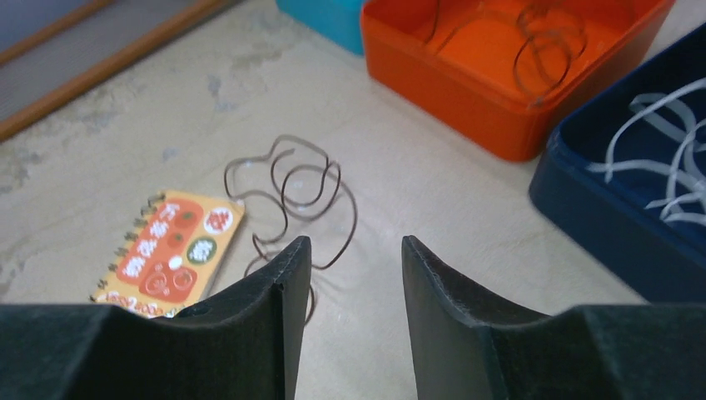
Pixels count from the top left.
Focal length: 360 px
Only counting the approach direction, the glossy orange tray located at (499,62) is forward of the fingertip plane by 8.8 inches.
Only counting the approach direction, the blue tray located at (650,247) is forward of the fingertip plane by 0.6 inches.
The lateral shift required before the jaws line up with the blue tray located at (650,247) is 5.8 inches to the right.
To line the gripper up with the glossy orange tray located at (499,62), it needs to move 5.1 inches to the right.
